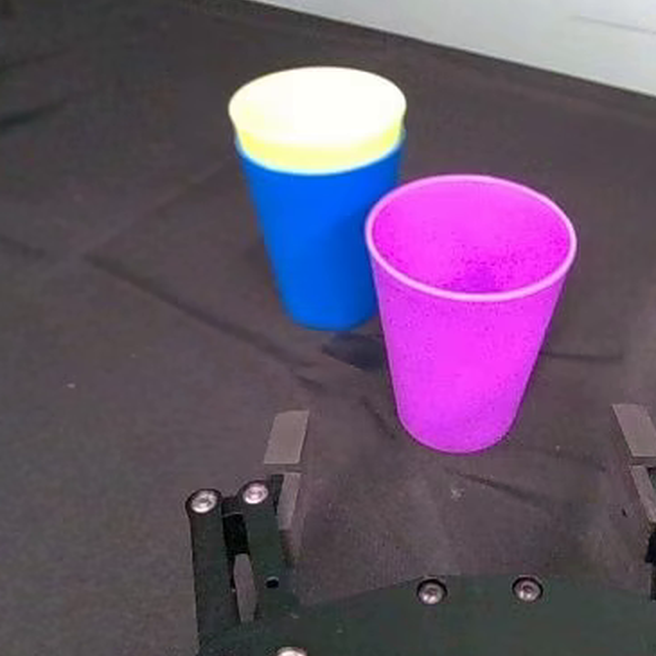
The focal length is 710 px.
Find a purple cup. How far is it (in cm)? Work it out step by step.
Position in the image: (473, 254)
Endpoints: (459, 176), (506, 434)
Size in the image = √((506 - 459)² + (434 - 176)²) = 262 px
Actual size ≈ 9.2 cm
Distance = focal length × actual size / size in the image = 710 × 9.2 / 262 = 24.9 cm
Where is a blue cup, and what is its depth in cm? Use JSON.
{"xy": [333, 182], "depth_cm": 24.5}
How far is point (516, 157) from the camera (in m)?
0.420
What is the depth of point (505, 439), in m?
0.257
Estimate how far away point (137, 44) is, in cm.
55.5
